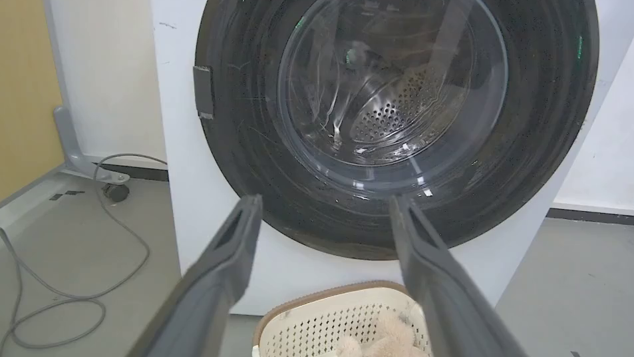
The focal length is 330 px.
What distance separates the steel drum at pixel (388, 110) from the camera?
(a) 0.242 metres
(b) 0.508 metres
b

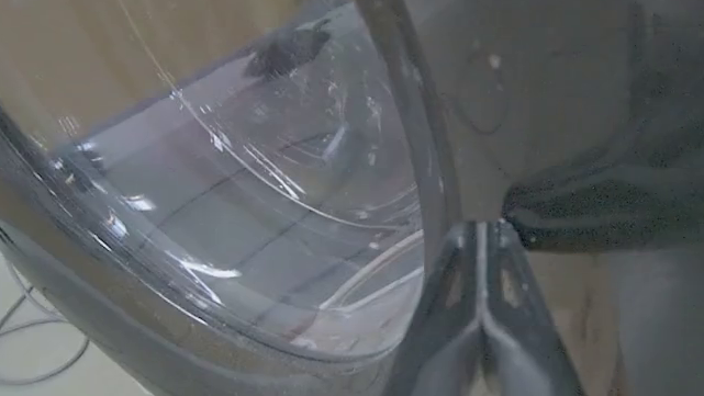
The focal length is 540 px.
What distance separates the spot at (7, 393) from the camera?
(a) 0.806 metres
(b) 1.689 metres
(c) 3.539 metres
a

